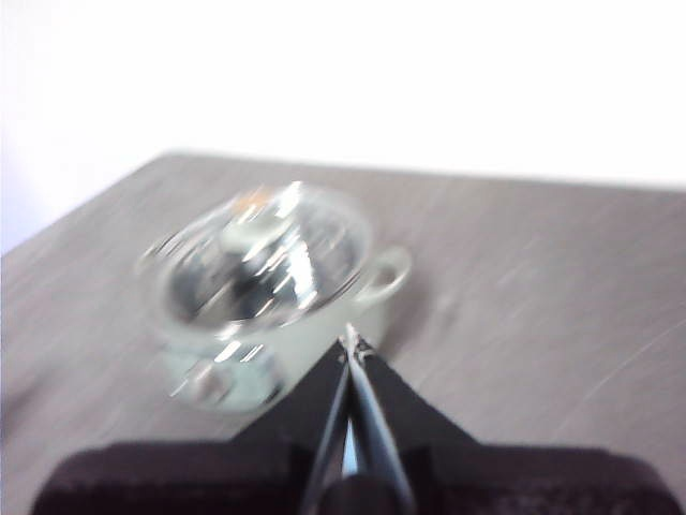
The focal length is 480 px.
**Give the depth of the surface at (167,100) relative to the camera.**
Its depth is about 1047 millimetres.

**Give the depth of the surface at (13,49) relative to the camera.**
Its depth is about 1136 millimetres.

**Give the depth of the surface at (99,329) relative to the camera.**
Its depth is about 650 millimetres.

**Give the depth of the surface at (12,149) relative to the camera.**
Its depth is about 1376 millimetres.

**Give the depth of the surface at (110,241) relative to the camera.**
Its depth is about 830 millimetres.

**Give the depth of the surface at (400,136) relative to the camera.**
Its depth is about 881 millimetres.

